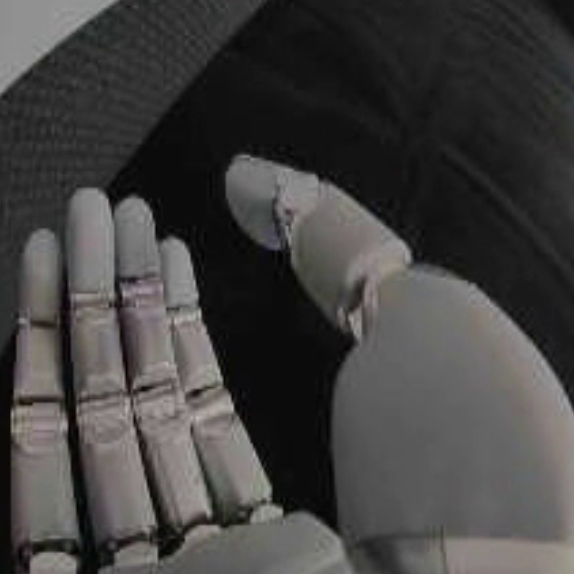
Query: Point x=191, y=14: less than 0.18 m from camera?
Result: No
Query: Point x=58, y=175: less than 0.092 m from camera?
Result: No
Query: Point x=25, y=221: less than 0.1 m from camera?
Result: No
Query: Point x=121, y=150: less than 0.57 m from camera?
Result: Yes
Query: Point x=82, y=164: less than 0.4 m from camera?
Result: Yes
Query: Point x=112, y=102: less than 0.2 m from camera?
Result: No
